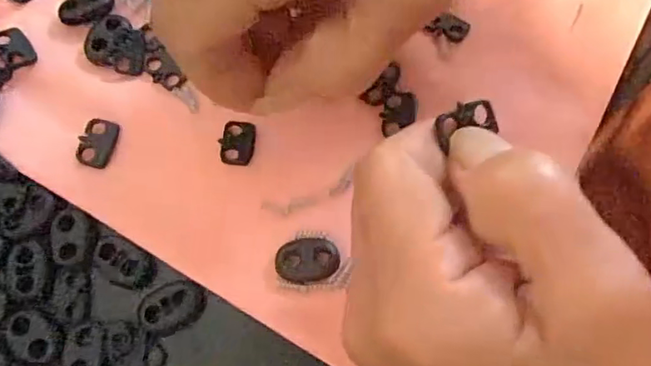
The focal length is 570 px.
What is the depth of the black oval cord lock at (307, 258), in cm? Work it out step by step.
Endpoints: (274, 261), (341, 261)
Actual size ~ 2.3 cm
Apparent size = 341 - 274 = 67 px
Distance from the camera = focal length * actual size / apparent size = 570 * 2.3 / 67 = 19.6 cm
